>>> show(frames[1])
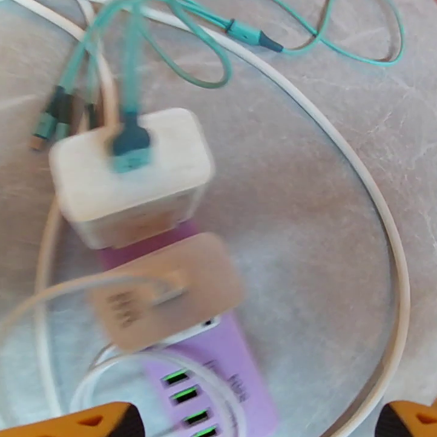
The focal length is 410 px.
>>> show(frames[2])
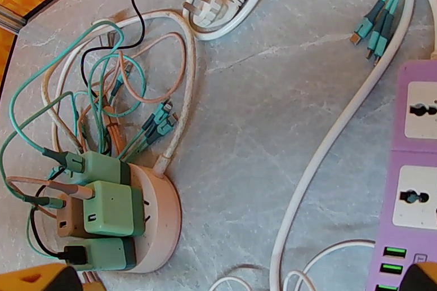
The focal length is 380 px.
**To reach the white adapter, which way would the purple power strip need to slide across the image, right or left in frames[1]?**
Left.

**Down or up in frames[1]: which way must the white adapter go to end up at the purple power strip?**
Down.

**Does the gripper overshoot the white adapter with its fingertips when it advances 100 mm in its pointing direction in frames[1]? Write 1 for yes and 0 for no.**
1

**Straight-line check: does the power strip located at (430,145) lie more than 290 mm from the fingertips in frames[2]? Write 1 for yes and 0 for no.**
0

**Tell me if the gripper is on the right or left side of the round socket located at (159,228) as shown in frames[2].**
Right.

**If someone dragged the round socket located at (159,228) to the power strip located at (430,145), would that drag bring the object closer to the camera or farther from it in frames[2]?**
Closer.

